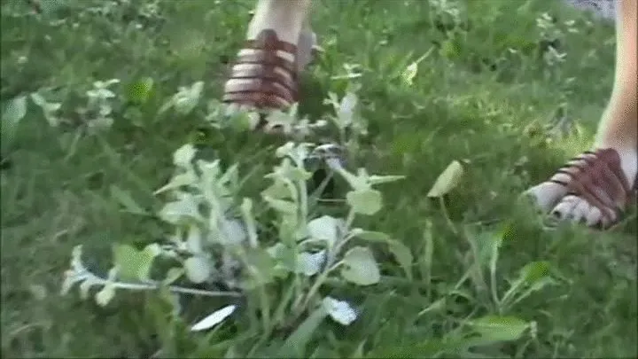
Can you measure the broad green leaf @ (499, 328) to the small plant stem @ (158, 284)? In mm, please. 358 mm
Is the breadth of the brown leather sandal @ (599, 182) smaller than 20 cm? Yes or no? Yes
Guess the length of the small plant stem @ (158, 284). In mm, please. 160 mm
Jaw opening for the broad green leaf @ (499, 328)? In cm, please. 2.7 cm
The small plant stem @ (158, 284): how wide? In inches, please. 0.2 in
